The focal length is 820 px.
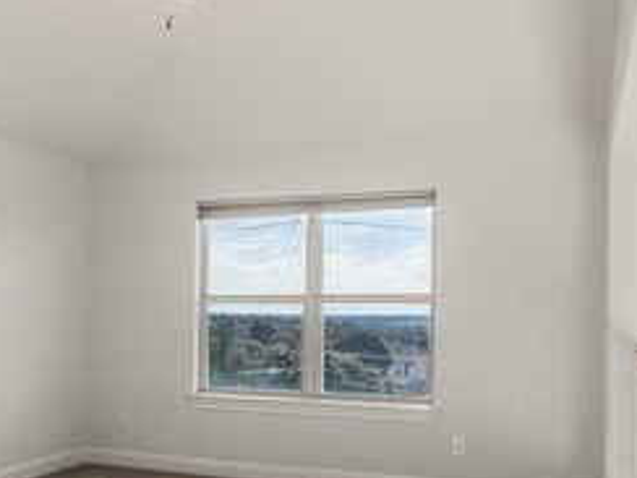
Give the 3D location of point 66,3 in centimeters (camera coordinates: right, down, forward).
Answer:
(-133, -122, 425)

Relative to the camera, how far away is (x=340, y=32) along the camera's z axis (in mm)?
4759

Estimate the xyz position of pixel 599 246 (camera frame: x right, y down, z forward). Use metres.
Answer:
(1.59, 0.07, 5.05)

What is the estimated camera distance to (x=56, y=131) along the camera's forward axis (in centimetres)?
540

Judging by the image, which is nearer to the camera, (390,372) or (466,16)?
(466,16)

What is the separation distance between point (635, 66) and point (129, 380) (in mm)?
3782

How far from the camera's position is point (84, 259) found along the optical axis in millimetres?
5972

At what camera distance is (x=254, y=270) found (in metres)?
5.80

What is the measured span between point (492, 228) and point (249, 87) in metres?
1.73

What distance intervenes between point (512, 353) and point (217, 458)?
2071mm

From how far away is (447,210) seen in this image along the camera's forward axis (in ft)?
17.5

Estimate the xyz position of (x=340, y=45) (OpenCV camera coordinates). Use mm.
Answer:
(94, -1080, 4845)

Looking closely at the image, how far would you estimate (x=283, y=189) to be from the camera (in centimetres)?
562

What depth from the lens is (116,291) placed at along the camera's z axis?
5923 millimetres

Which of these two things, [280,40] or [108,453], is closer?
[280,40]

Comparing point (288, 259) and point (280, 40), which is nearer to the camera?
point (280, 40)

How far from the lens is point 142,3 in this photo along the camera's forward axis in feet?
14.5

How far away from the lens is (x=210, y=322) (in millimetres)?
5840

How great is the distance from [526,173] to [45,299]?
324 centimetres

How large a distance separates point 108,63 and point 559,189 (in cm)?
279

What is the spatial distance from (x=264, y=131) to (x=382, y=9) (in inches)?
50.5
